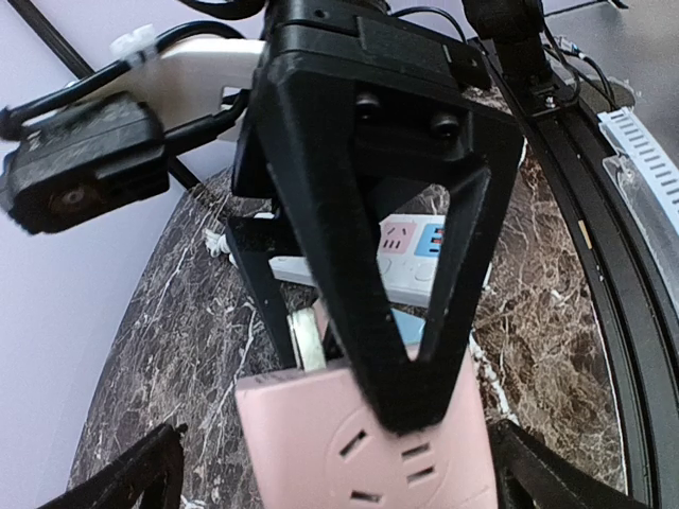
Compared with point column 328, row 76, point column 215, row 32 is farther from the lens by 2.4 cm.
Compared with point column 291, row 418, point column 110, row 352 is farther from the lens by 49.0 cm.
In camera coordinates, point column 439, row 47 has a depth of 8.4 cm.
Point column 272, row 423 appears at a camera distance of 6.8 cm.
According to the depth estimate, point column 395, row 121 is 8.0 cm from the camera.
